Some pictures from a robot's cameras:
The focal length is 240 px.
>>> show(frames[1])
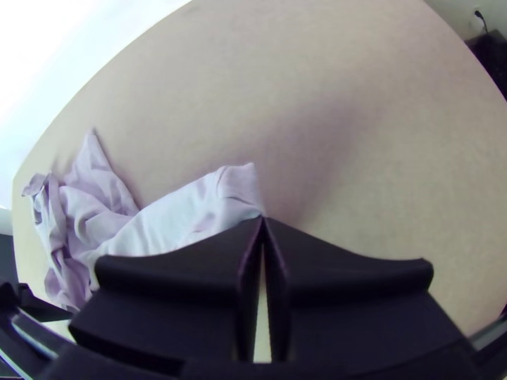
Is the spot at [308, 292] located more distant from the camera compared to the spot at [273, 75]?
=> No
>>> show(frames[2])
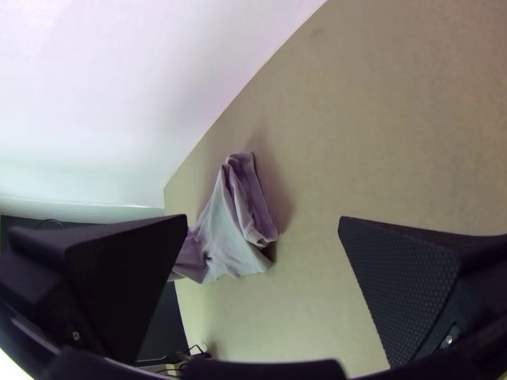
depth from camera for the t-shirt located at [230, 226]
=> 17.6 inches
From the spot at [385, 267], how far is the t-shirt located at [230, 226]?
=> 15.3 inches
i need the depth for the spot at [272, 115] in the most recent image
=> 15.2 inches
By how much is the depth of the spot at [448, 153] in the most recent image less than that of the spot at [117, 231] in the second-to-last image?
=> 3.3 inches
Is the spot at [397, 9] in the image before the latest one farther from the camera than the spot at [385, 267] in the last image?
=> Yes
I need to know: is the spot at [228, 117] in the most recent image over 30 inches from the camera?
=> No
